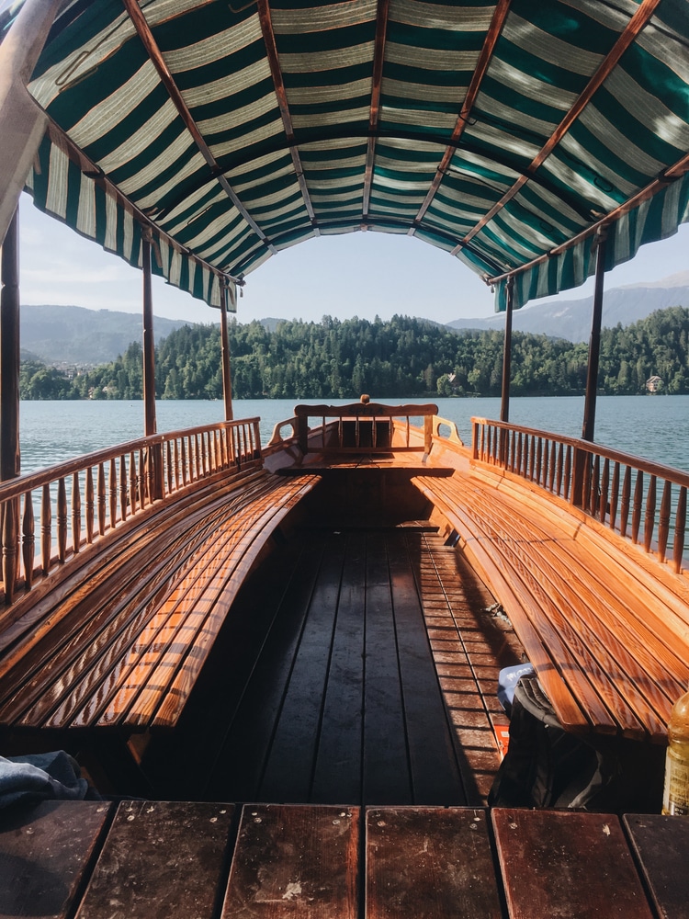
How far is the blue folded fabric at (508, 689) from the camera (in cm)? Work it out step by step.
Edges: (529, 662), (502, 708)
Real span ≈ 23.2 cm
Span in the image = √((529 - 502)² + (708 - 662)²) = 53 px
Focal length ≈ 550 px
Depth = focal length · real span / span in the image = 550 · 23.2 / 53 = 240.8 cm
